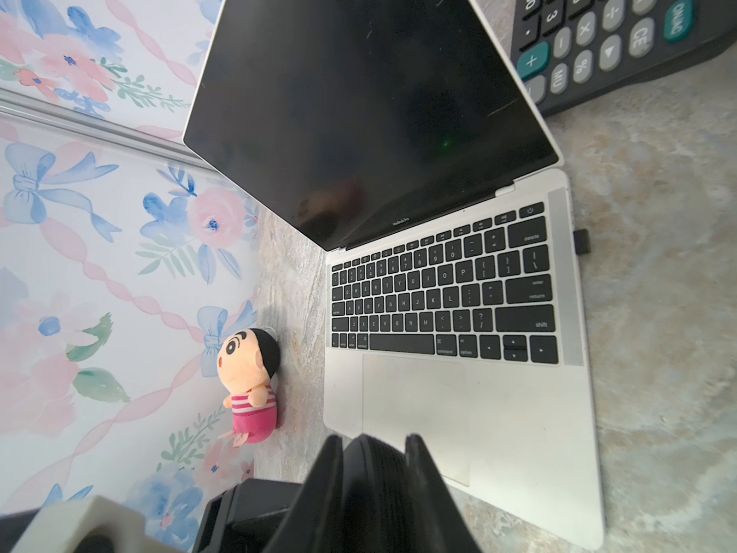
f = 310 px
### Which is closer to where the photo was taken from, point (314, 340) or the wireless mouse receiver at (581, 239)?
The wireless mouse receiver at (581, 239).

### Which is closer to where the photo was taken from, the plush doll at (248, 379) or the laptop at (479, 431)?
The laptop.

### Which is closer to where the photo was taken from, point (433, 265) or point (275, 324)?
Point (433, 265).

